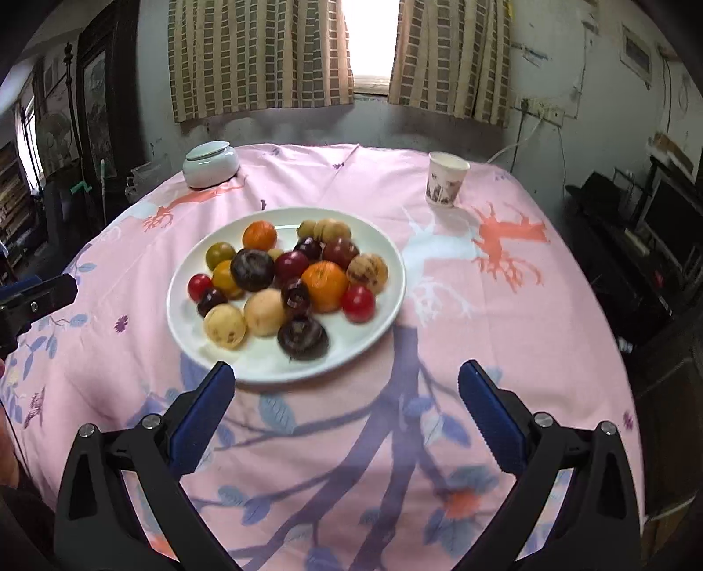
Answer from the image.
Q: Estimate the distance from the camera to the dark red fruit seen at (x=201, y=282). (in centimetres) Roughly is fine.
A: Approximately 25 cm.
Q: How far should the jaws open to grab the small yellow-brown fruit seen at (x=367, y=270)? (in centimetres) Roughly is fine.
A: 4 cm or so.
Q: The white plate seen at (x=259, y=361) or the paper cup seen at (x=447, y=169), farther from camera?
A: The paper cup, I'd say.
